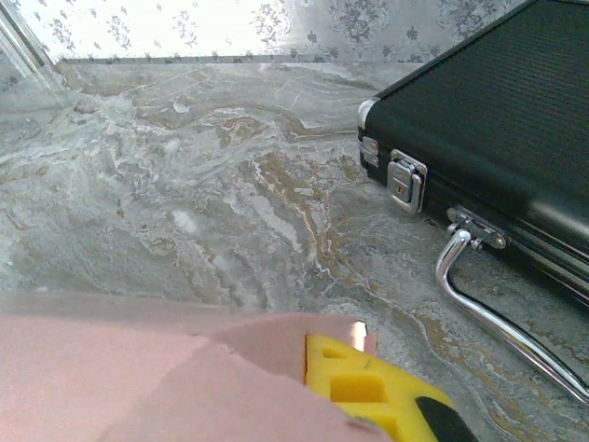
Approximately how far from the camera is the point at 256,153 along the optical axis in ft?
1.075

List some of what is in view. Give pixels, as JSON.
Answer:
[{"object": "box", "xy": [136, 379]}]

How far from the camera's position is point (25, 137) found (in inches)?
16.93

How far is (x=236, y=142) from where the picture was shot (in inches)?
13.57

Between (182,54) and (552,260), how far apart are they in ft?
1.678

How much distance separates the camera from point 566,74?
21.5cm

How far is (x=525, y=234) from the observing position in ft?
0.578

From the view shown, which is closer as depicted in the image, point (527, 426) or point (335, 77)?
point (527, 426)

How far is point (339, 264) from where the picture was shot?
234mm

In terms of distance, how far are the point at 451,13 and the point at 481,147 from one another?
10.09 inches

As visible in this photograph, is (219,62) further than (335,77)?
Yes

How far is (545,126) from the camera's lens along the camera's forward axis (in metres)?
0.190

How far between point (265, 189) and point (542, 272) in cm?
19.4

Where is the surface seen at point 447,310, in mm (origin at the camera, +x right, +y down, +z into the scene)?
(85, 50, 201)

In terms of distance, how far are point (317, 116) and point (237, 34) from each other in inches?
8.02

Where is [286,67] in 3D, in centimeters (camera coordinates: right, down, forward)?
(-0.9, -18.0, 42.7)

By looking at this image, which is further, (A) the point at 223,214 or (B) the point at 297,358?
(A) the point at 223,214

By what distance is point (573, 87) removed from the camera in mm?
206
